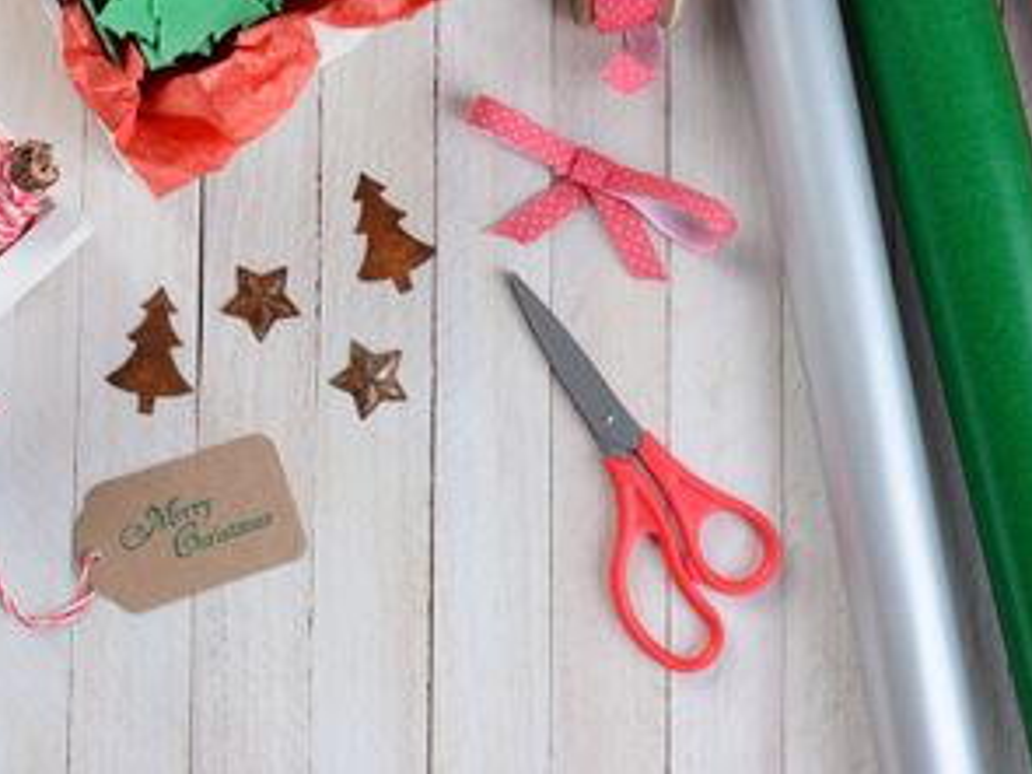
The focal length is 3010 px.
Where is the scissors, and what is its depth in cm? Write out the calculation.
Position in the image: (652, 499)
Opposite edges: (516, 278), (718, 653)
Apparent size = sqrt((718 - 516)**2 + (653 - 278)**2) = 426 px
Physical size ~ 17.9 cm
Depth = focal length * physical size / apparent size = 3010 * 17.9 / 426 = 126.5 cm
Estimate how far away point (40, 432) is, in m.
1.276
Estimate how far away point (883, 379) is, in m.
1.233
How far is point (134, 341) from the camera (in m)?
1.277
